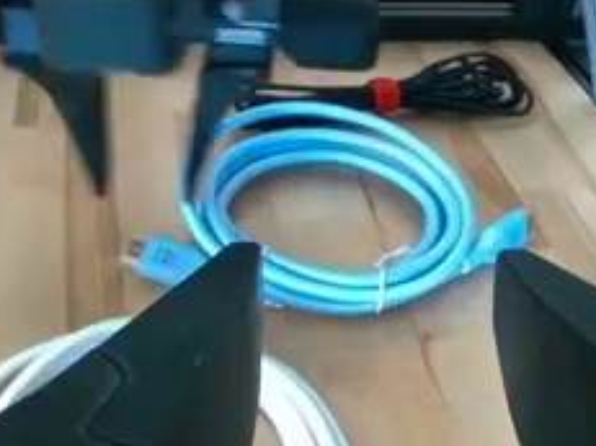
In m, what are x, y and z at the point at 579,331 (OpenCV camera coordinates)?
(0.027, 0.010, 0.081)

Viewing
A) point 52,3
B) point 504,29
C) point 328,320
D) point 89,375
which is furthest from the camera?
point 504,29

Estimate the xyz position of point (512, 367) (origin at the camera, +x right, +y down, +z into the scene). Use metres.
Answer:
(0.025, 0.017, 0.101)

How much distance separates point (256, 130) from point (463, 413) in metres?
0.200

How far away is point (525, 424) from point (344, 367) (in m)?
0.253

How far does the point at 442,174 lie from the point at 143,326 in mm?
354

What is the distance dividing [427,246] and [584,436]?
1.022ft

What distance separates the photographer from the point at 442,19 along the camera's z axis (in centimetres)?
57.7

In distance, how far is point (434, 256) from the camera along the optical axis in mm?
379

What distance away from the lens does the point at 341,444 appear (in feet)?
1.018

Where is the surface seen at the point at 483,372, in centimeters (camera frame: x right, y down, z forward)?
(7.7, 6.1, 35.3)

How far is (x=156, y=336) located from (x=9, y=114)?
41.3 centimetres

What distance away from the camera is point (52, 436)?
0.062m

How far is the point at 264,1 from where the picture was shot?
0.310m

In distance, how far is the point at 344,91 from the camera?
19.26 inches

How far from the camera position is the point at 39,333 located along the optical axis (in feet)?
1.127

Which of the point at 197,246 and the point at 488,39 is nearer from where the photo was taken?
the point at 197,246

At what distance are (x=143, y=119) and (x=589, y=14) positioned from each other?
301 mm

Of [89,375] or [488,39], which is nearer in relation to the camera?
[89,375]

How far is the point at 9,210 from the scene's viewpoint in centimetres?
39.9

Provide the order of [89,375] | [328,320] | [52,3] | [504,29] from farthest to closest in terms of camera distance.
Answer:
[504,29] > [328,320] > [52,3] > [89,375]

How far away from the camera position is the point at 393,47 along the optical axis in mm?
568
